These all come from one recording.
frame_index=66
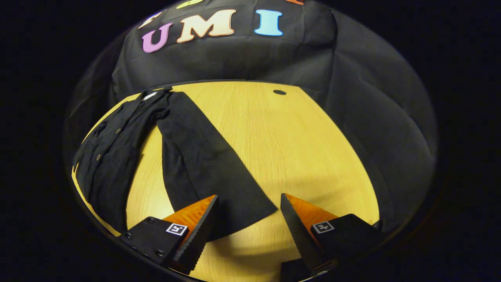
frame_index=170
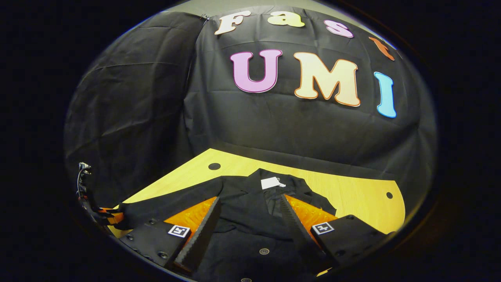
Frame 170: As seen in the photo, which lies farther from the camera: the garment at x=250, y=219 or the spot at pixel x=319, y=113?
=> the spot at pixel x=319, y=113
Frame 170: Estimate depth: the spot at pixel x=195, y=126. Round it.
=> ~81 cm
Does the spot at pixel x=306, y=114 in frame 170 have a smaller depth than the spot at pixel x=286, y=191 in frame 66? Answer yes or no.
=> no
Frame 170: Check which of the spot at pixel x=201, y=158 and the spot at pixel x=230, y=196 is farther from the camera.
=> the spot at pixel x=201, y=158
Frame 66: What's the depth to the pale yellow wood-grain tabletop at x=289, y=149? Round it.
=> ~23 cm
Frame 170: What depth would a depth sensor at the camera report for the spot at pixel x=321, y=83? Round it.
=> ~47 cm
